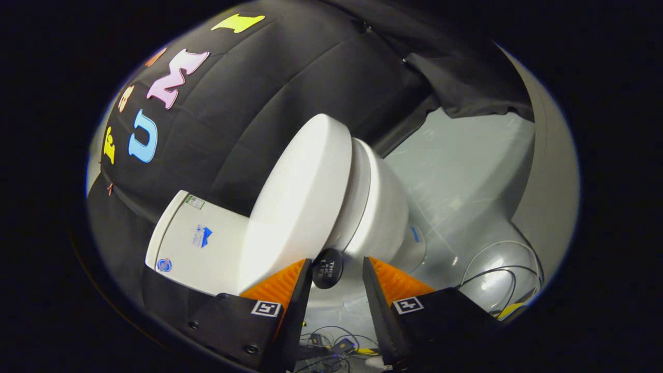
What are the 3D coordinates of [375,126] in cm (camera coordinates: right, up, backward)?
(22.2, 40.4, -86.1)

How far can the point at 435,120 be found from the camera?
77.2cm

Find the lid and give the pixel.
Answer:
(300, 202)

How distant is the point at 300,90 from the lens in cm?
63.5

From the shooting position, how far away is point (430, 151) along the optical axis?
72.6cm

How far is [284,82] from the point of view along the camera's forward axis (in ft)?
1.915

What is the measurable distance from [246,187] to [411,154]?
95.5cm

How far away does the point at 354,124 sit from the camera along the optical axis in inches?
32.45

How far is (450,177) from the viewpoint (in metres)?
0.561

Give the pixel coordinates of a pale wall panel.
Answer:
(554, 171)

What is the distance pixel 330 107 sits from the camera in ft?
2.393

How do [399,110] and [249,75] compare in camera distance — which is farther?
[399,110]

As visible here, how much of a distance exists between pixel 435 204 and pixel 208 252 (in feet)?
2.693

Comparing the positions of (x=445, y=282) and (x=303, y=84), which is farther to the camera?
(x=303, y=84)

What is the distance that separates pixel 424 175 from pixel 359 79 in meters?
0.635

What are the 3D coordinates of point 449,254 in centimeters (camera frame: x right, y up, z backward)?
(37.5, -25.1, -41.5)

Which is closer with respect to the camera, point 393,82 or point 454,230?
point 454,230

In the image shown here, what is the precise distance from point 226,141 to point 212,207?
411mm

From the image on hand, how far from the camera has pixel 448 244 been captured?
17.35 inches
